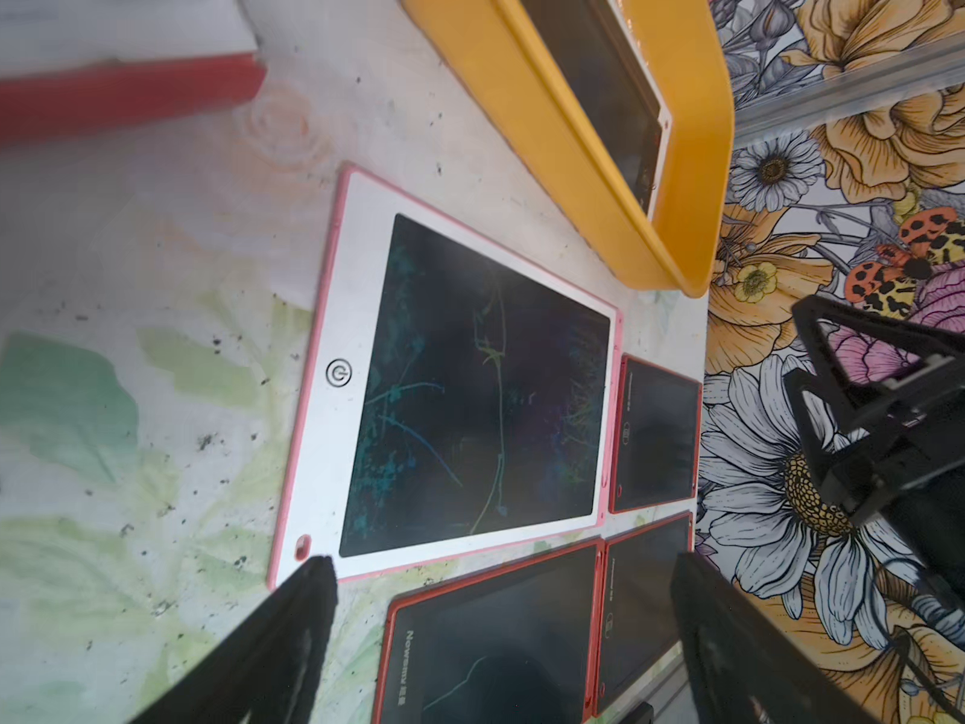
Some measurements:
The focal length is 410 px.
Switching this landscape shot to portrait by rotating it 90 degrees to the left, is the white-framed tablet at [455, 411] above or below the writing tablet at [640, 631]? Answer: below
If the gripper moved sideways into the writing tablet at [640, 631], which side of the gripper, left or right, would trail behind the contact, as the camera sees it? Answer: left
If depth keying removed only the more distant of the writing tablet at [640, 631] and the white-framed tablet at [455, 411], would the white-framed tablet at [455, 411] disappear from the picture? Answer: no
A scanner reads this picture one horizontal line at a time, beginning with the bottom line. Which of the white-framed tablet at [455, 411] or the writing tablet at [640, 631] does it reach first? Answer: the writing tablet
